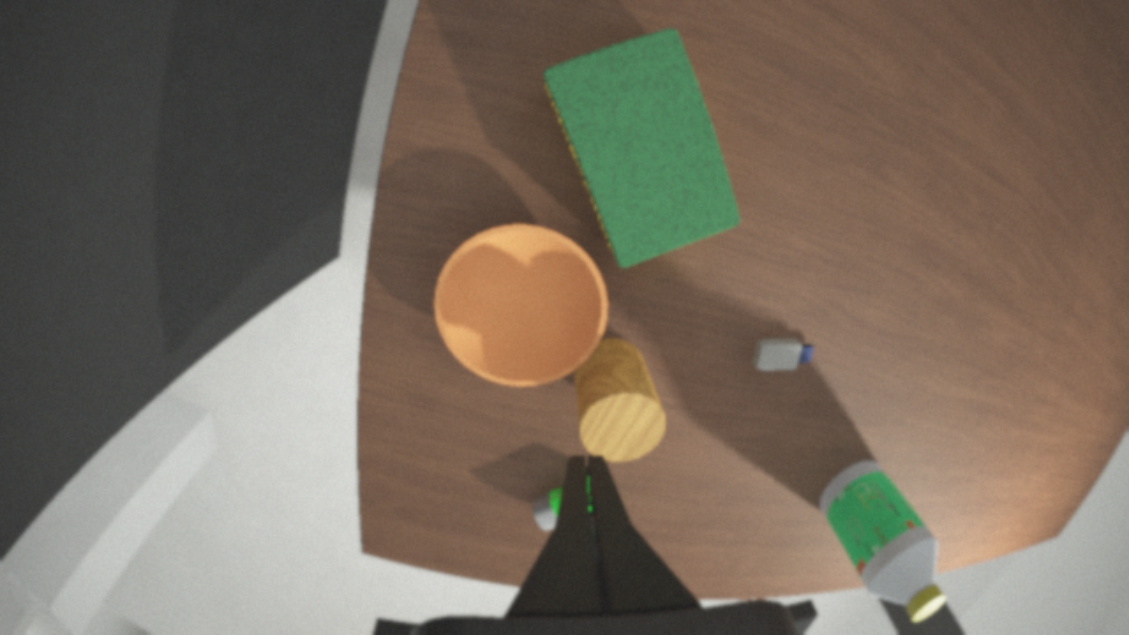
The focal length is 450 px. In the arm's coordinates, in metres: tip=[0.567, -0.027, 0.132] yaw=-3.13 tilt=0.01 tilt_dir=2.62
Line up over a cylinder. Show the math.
Cylinder: pixel (618, 403)
Spot straight below the gripper: (572, 328)
Gap right in the image: about 0.021 m
Gap up in the image: about -0.016 m
Image right, in the arm's axes = (cos(yaw), sin(yaw)) = (cos(-3.13), sin(-3.13)) = (-1.000, -0.012)
Image up, in the arm's axes = (-sin(yaw), cos(yaw)) = (0.012, -1.000)
Move = gap right * image right + gap up * image up = 0.021 * (-1.000, -0.012) + (-0.016) * (0.012, -1.000) = (-0.021, 0.016) m
Goal = tip + move = (0.567, -0.027) + (-0.021, 0.016) = (0.546, -0.011) m
Distance to move = sqrt((-0.021)^2 + 0.016^2) = 0.026 m
Lined up before moving (within 0.02 m)? 0.026 >= 0.02, so no
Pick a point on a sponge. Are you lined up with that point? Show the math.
Sponge: pixel (644, 145)
Spot straight below the gripper: (572, 328)
Gap right in the image: about 0.031 m
Gap up in the image: about 0.103 m
Image right, in the arm's axes = (cos(yaw), sin(yaw)) = (cos(-3.13), sin(-3.13)) = (-1.000, -0.012)
Image up, in the arm's axes = (-sin(yaw), cos(yaw)) = (0.012, -1.000)
Move = gap right * image right + gap up * image up = 0.031 * (-1.000, -0.012) + 0.103 * (0.012, -1.000) = (-0.030, -0.103) m
Goal = tip + move = (0.567, -0.027) + (-0.030, -0.103) = (0.537, -0.130) m
Distance to move = sqrt((-0.030)^2 + (-0.103)^2) = 0.107 m
Lined up (within 0.02 m)? 0.107 >= 0.02, so no
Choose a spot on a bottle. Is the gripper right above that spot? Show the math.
Bottle: pixel (884, 538)
Spot straight below the gripper: (572, 328)
Gap right in the image: about 0.237 m
Gap up in the image: about -0.149 m
Image right, in the arm's axes = (cos(yaw), sin(yaw)) = (cos(-3.13), sin(-3.13)) = (-1.000, -0.012)
Image up, in the arm's axes = (-sin(yaw), cos(yaw)) = (0.012, -1.000)
Move = gap right * image right + gap up * image up = 0.237 * (-1.000, -0.012) + (-0.149) * (0.012, -1.000) = (-0.239, 0.146) m
Goal = tip + move = (0.567, -0.027) + (-0.239, 0.146) = (0.328, 0.119) m
Distance to move = sqrt((-0.239)^2 + 0.146^2) = 0.280 m
Lined up (within 0.02 m)? 0.280 >= 0.02, so no
